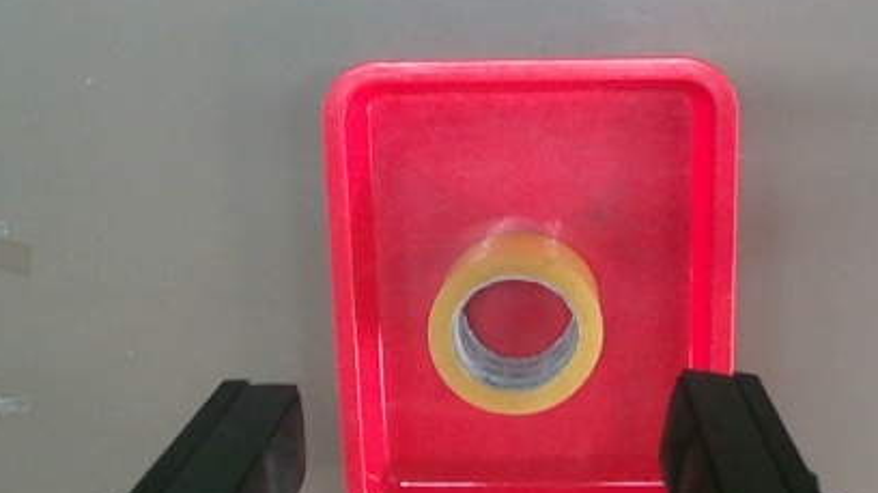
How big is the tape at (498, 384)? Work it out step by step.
Physical span ≈ 11.8 cm
Edge pixels: (515, 233), (515, 414)
Span in pixels = 414 - 233 = 181 px
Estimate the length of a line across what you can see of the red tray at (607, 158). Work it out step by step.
Physical span ≈ 26.2 cm
Edge pixels: (336, 298), (732, 298)
Span in pixels = 732 - 336 = 396 px
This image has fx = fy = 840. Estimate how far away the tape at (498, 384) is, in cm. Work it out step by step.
Distance from the camera = focal length × physical span / span in pixels = 840 × 11.8 / 181 = 54.8 cm
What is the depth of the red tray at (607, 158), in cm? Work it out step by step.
Distance from the camera = focal length × physical span / span in pixels = 840 × 26.2 / 396 = 55.6 cm
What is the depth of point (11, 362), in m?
0.596
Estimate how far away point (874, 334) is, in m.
0.576
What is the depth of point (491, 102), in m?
0.557
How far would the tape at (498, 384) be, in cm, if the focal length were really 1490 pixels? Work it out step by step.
Distance from the camera = focal length × physical span / span in pixels = 1490 × 11.8 / 181 = 97.1 cm
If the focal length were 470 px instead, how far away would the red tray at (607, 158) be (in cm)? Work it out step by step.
Distance from the camera = focal length × physical span / span in pixels = 470 × 26.2 / 396 = 31.1 cm
